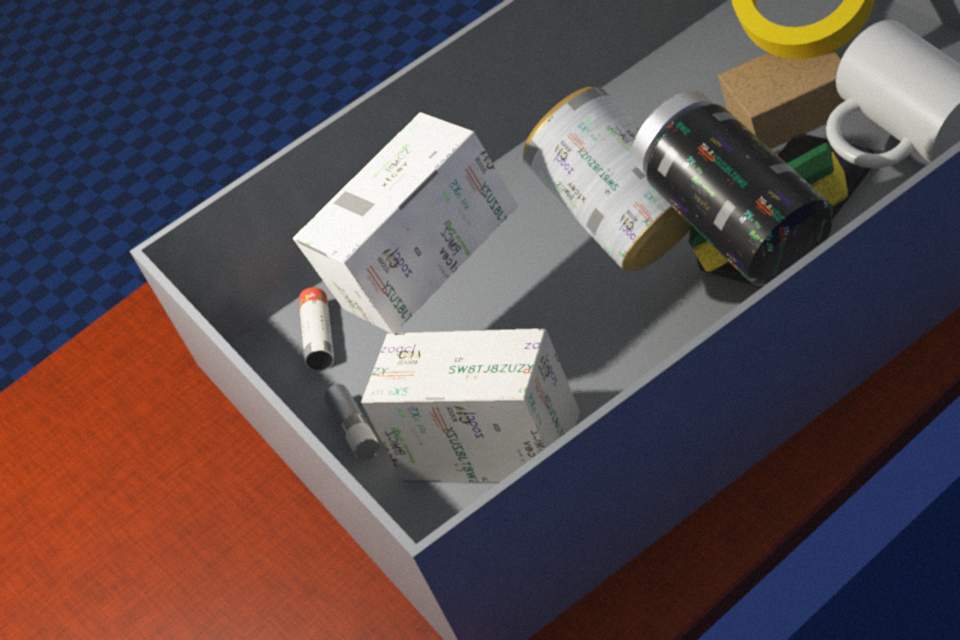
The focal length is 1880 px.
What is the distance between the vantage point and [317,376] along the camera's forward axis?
1.361 meters

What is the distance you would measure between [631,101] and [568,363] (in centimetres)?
27.8

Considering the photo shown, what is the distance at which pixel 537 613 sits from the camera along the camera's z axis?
1.132 m

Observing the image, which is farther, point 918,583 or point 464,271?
point 464,271

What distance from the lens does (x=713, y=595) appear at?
111.9 cm

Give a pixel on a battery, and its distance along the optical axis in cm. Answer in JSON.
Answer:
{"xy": [351, 422], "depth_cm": 128.9}

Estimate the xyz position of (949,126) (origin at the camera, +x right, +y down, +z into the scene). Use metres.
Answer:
(0.316, -0.130, 1.265)

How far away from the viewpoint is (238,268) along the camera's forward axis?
138.8 cm

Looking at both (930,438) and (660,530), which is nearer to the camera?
(930,438)

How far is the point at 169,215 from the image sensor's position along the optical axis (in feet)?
9.003

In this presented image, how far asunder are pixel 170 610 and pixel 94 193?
1.686 metres

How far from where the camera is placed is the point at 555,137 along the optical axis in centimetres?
124.4

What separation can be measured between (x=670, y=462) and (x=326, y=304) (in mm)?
361

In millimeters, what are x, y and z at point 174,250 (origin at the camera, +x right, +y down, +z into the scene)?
(-220, -50, 1350)

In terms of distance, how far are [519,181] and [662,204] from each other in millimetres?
245

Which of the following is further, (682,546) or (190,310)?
(190,310)

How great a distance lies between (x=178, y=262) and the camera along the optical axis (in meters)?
1.357

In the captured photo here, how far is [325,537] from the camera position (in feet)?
4.101
